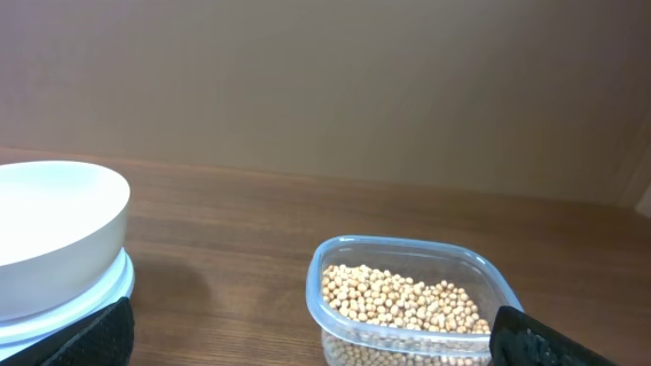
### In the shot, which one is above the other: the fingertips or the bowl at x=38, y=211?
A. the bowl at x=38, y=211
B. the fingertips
A

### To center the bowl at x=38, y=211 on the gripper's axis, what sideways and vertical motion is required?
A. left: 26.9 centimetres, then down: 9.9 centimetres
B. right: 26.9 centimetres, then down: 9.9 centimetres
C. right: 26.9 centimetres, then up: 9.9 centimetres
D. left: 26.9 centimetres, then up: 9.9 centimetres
A

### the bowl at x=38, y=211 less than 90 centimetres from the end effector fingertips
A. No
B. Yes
B

